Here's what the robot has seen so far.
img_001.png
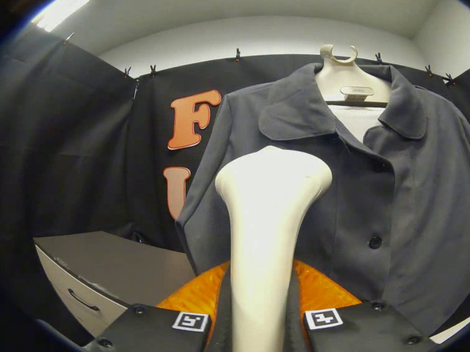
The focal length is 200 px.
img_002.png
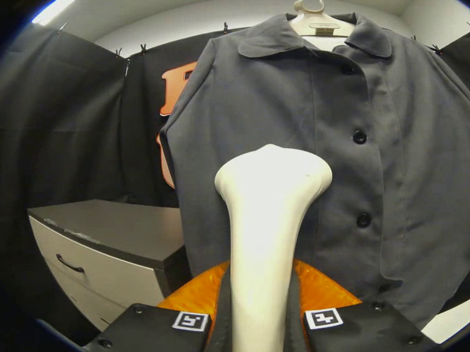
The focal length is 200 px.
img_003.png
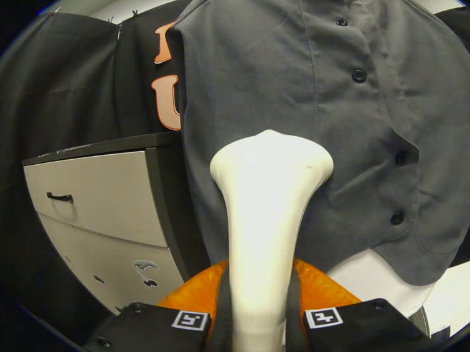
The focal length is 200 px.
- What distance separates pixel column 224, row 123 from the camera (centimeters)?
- 21.4 centimeters
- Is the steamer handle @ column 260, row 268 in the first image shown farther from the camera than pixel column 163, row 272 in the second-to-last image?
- no
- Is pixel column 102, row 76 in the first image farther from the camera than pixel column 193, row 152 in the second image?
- yes
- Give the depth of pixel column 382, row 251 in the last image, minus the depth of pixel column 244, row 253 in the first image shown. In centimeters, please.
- 6.8 centimeters
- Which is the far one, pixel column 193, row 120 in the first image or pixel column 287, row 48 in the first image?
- pixel column 287, row 48 in the first image
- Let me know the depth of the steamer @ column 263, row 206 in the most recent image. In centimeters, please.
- 12.8 centimeters
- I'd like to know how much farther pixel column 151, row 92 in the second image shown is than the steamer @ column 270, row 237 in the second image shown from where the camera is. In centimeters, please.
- 90.2 centimeters
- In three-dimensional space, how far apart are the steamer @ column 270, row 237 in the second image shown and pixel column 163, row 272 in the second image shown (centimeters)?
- 17.1 centimeters
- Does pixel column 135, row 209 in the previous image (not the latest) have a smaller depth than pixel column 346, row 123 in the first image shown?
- no
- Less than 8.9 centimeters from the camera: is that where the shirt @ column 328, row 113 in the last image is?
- no
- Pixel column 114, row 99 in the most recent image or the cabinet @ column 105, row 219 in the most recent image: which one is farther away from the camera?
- pixel column 114, row 99 in the most recent image
